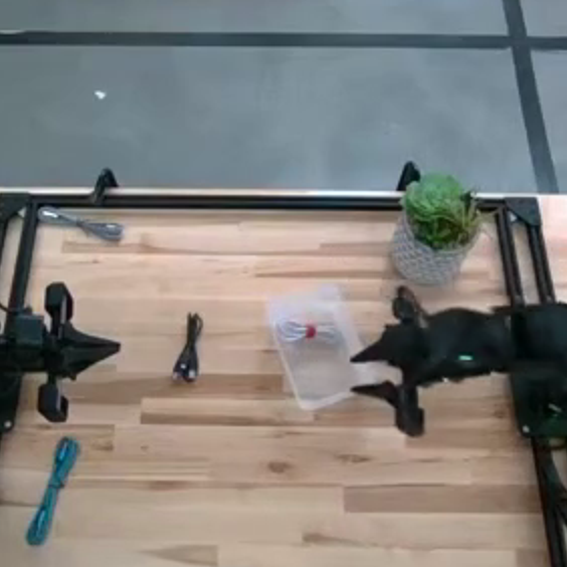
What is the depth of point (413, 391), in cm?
82.3
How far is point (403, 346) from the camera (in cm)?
76.9
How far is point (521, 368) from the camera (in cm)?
73.4
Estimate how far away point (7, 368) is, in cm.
85.6
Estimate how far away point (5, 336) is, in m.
0.866
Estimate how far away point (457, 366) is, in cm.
78.8
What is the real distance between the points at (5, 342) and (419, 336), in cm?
54.1
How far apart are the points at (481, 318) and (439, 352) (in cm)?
10.2
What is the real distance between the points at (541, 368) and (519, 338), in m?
0.043
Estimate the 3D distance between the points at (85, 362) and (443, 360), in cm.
47.6
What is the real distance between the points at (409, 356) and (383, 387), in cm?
8.1
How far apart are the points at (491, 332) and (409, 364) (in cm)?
10.3
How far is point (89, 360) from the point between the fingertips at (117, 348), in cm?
4.1
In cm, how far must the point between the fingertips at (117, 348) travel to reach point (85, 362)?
4.9
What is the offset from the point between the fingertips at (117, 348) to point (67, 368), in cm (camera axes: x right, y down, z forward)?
-6.0, 2.5, -3.2
